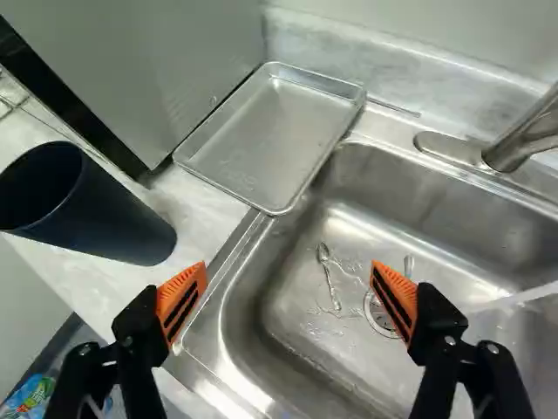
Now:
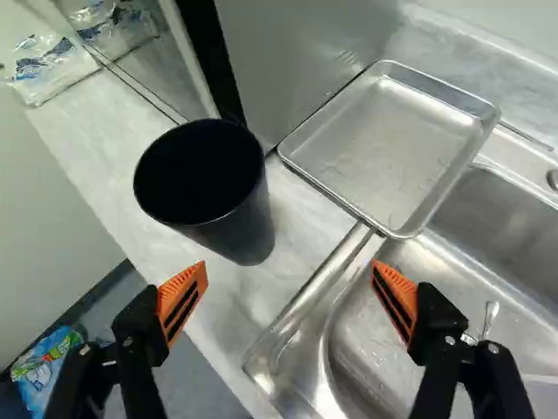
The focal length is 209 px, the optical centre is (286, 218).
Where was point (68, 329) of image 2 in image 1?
[40, 376]
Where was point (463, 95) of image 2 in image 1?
[335, 82]
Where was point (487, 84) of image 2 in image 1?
[353, 69]
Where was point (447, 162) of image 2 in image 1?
[325, 143]
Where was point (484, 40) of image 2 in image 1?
[338, 31]
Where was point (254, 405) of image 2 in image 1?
[163, 385]
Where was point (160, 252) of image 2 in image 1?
[71, 270]
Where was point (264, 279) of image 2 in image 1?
[168, 275]
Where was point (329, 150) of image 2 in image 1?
[224, 150]
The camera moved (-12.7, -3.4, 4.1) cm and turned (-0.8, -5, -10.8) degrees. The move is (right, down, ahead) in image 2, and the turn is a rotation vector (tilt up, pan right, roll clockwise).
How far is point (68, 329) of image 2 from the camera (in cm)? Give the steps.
In image 1: (40, 376)
Lens distortion: too large to triangulate
Estimated depth ≈ 97.7 cm
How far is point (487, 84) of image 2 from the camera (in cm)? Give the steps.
In image 1: (353, 69)
Lens distortion: too large to triangulate
Estimated depth ≈ 34.7 cm
